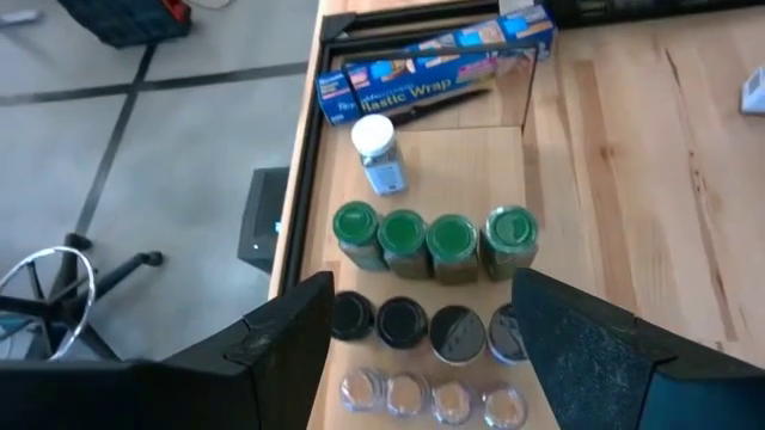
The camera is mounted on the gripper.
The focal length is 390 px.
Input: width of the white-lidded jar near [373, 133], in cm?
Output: Around 4.2 cm across.
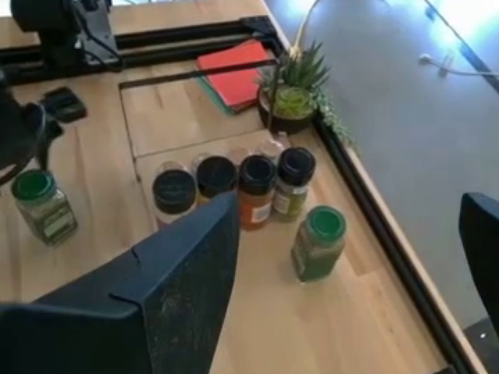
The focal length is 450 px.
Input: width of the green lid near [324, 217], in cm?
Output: Around 4.0 cm across.
